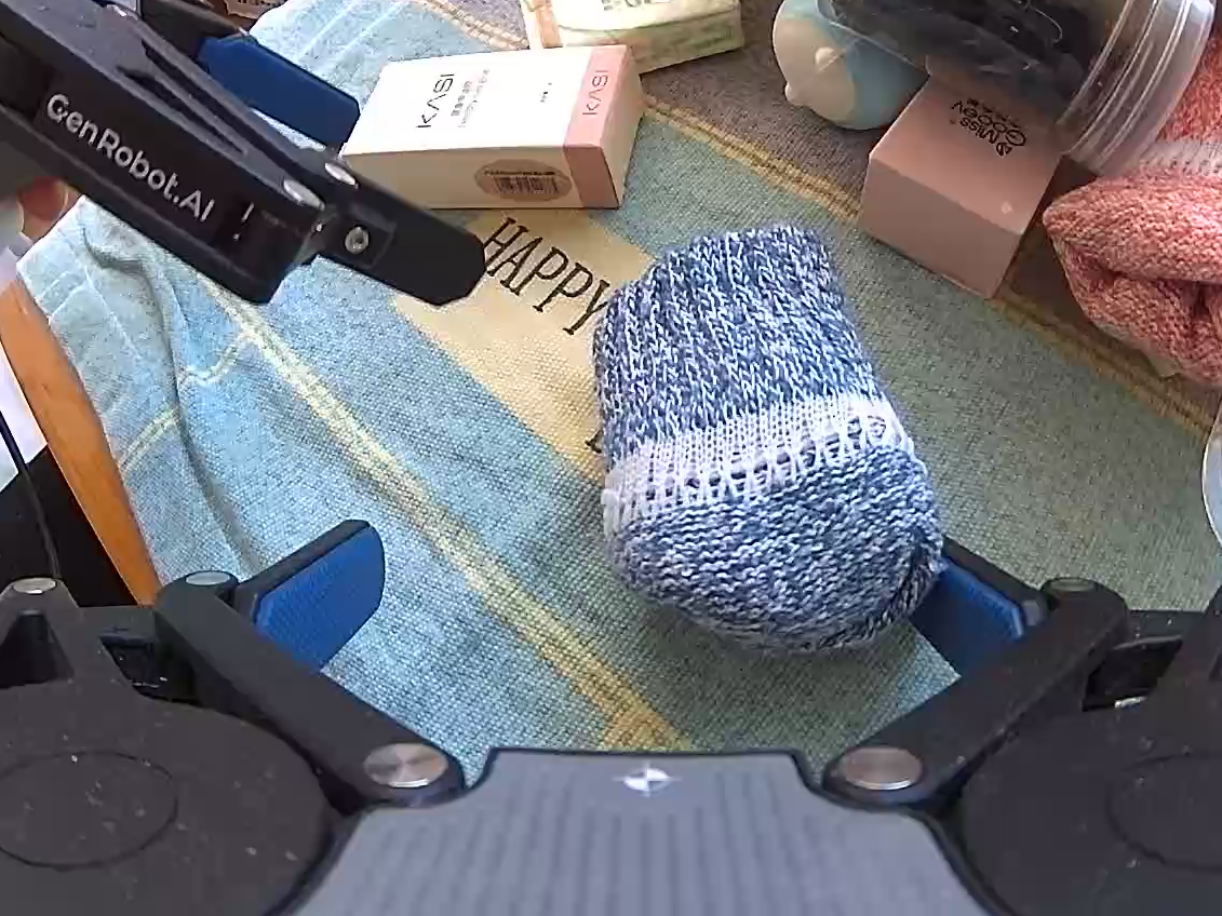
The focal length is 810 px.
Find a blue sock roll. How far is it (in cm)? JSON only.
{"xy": [760, 438], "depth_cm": 12.8}
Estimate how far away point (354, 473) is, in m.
0.186
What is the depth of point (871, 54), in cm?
18.1
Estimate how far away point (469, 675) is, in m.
0.157
